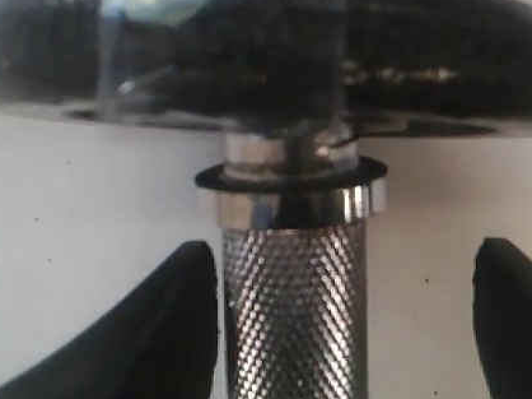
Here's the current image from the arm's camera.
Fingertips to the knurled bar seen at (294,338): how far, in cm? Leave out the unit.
2.3

